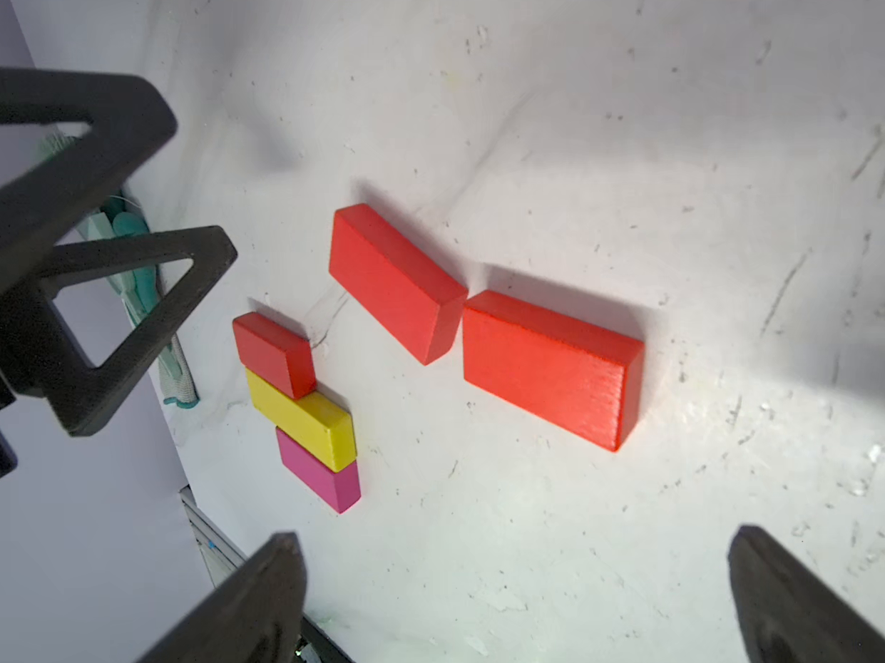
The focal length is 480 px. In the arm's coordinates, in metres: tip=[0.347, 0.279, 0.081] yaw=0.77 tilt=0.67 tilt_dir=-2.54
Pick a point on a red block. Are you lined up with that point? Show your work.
Red block: pixel (555, 365)
Spot straight below the gripper: (634, 419)
Offset right in the image ≈ -0.023 m
Offset up in the image ≈ 0.011 m
Image right, in the arm's axes = (cos(yaw), sin(yaw)) = (cos(0.77), sin(0.77)) = (0.718, 0.696)
Image up, in the arm's axes = (-sin(yaw), cos(yaw)) = (-0.696, 0.718)
Move = offset right × image right + offset up × image up = -0.023 × (0.718, 0.696) + 0.011 × (-0.696, 0.718) = (-0.024, -0.008) m
New position = tip + move = (0.347, 0.279) + (-0.024, -0.008) = (0.323, 0.271) m
Length of the move = √((-0.024)² + (-0.008)²) = 0.025 m
Lined up (within 0.02 m)? 0.025 ≥ 0.02, so no
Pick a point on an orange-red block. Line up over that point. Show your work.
Orange-red block: pixel (275, 353)
Spot straight below the gripper: (634, 419)
Offset right in the image ≈ -0.201 m
Offset up in the image ≈ -0.045 m (measured in the arm's xy plane; from this camera angle, the point appears above the landing spot)
Image right, in the arm's axes = (cos(yaw), sin(yaw)) = (cos(0.77), sin(0.77)) = (0.718, 0.696)
Image up, in the arm's axes = (-sin(yaw), cos(yaw)) = (-0.696, 0.718)
Move = offset right × image right + offset up × image up = -0.201 × (0.718, 0.696) + (-0.045) × (-0.696, 0.718) = (-0.113, -0.172) m
New position = tip + move = (0.347, 0.279) + (-0.113, -0.172) = (0.234, 0.107) m
Length of the move = √((-0.113)² + (-0.172)²) = 0.206 m
Lined up before the move (within 0.02 m)? 0.206 ≥ 0.02, so no
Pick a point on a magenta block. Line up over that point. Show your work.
Magenta block: pixel (337, 486)
Spot straight below the gripper: (634, 419)
Offset right in the image ≈ -0.162 m
Offset up in the image ≈ -0.111 m
Image right, in the arm's axes = (cos(yaw), sin(yaw)) = (cos(0.77), sin(0.77)) = (0.718, 0.696)
Image up, in the arm's axes = (-sin(yaw), cos(yaw)) = (-0.696, 0.718)
Move = offset right × image right + offset up × image up = -0.162 × (0.718, 0.696) + (-0.111) × (-0.696, 0.718) = (-0.039, -0.192) m
New position = tip + move = (0.347, 0.279) + (-0.039, -0.192) = (0.308, 0.087) m
Length of the move = √((-0.039)² + (-0.192)²) = 0.196 m
Lined up before the move (within 0.02 m)? 0.196 ≥ 0.02, so no
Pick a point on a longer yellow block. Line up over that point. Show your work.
Longer yellow block: pixel (318, 424)
Spot straight below the gripper: (634, 419)
Offset right in the image ≈ -0.169 m
Offset up in the image ≈ -0.074 m
Image right, in the arm's axes = (cos(yaw), sin(yaw)) = (cos(0.77), sin(0.77)) = (0.718, 0.696)
Image up, in the arm's axes = (-sin(yaw), cos(yaw)) = (-0.696, 0.718)
Move = offset right × image right + offset up × image up = -0.169 × (0.718, 0.696) + (-0.074) × (-0.696, 0.718) = (-0.070, -0.171) m
New position = tip + move = (0.347, 0.279) + (-0.070, -0.171) = (0.277, 0.108) m
Length of the move = √((-0.070)² + (-0.171)²) = 0.185 m
Lined up before the move (within 0.02 m)? 0.185 ≥ 0.02, so no
